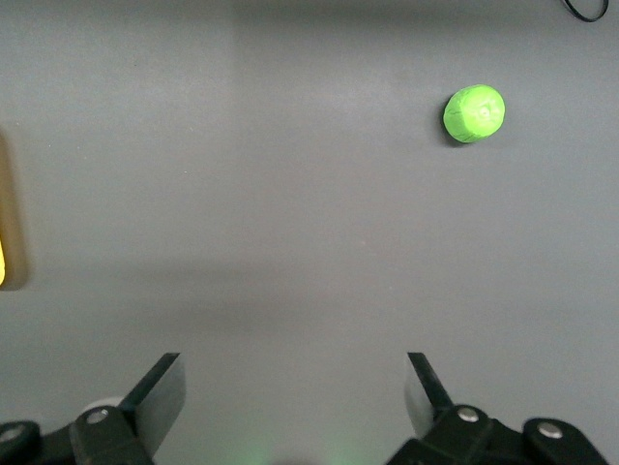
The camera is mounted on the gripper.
* **closest to lens, the apple at column 474, row 113 or point column 290, row 360:** apple at column 474, row 113
* **distance camera to point column 164, row 137 (inches):** 21.6
* **depth of point column 100, row 167 (inches):** 22.0
* **range point column 178, row 296 to point column 362, row 110 (inches):** 15.9
* **point-to-point distance the apple at column 474, row 113–point column 191, row 81 (inches):** 15.4
* **camera depth of point column 520, row 72 (inches):** 20.9
* **distance point column 164, row 137 to point column 520, row 72 (inches):** 20.6
* **depth reading for point column 178, row 296 (inches):** 23.5
